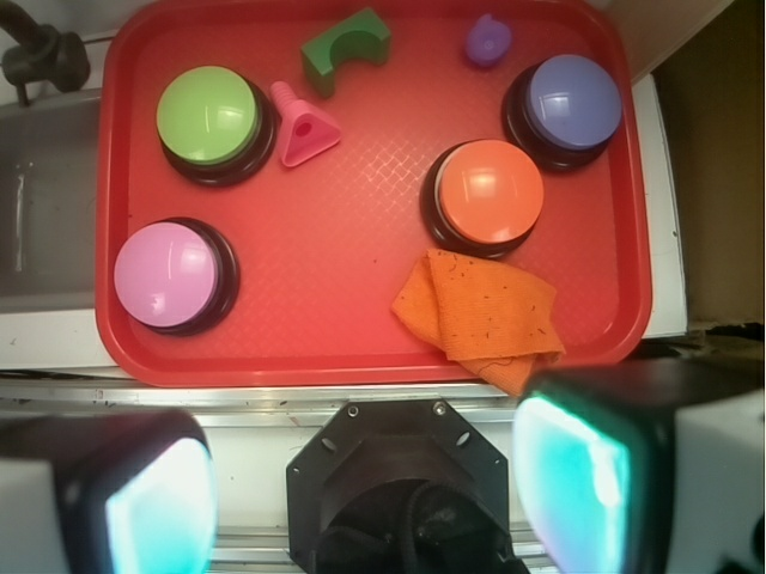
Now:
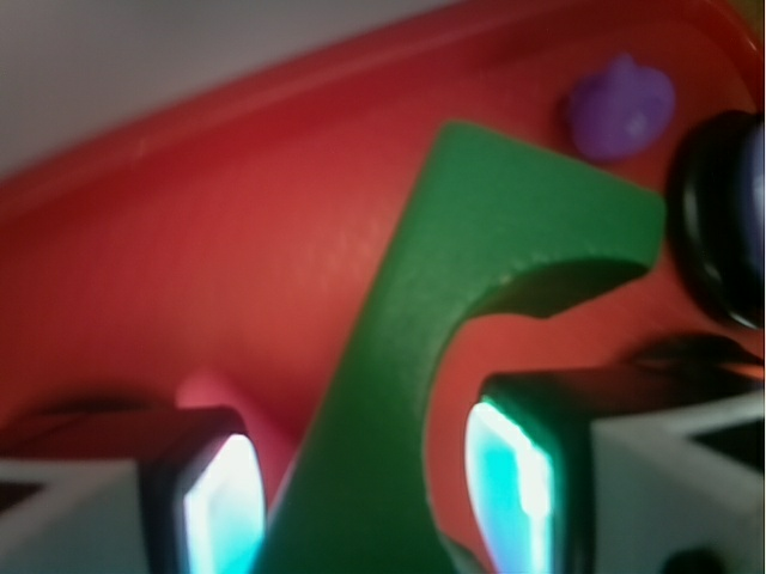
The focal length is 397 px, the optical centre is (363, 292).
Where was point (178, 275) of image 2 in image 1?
[300, 47]
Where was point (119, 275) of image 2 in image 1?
[278, 39]
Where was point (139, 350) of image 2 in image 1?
[273, 67]
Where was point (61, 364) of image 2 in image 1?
[241, 61]
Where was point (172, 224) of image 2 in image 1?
[306, 29]
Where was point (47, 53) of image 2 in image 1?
out of view
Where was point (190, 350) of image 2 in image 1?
[292, 74]
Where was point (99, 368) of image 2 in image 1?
[255, 68]
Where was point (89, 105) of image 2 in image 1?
out of view
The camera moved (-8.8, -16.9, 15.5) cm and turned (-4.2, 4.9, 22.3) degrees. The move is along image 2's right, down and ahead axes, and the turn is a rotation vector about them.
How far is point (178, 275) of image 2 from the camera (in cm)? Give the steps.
Same point in image 1: (300, 47)
Lens distortion: too large to triangulate
Depth by eye ≈ 12.2 cm
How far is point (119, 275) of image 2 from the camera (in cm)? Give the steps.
Same point in image 1: (278, 39)
Lens distortion: too large to triangulate
Depth by eye ≈ 12.1 cm
